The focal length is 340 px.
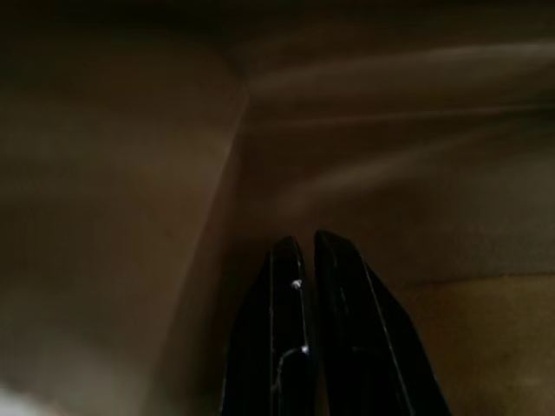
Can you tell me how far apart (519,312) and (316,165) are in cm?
7.8

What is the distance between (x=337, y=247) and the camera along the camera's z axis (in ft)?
0.27

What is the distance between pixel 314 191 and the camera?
12.5 centimetres

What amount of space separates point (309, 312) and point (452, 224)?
68mm

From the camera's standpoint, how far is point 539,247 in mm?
96

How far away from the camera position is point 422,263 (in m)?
0.10

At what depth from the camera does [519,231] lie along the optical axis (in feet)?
0.34

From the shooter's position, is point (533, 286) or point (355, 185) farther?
point (355, 185)

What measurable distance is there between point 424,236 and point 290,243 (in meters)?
0.05

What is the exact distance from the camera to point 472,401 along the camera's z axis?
0.249 feet

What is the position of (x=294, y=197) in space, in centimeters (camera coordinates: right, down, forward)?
(0.8, -0.4, 12.3)

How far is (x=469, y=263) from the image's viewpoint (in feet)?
0.32

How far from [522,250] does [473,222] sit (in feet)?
0.05

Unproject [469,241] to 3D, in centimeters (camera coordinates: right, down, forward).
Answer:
(6.0, 1.0, 10.3)

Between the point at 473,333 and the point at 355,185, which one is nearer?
the point at 473,333

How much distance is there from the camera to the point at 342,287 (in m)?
0.07

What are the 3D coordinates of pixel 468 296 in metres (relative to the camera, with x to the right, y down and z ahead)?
(0.053, 0.024, 0.092)

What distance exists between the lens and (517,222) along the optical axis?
10.4cm

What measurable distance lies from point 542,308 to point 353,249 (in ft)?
0.17

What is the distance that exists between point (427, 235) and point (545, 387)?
4.6 centimetres

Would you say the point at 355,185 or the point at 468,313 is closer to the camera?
the point at 468,313
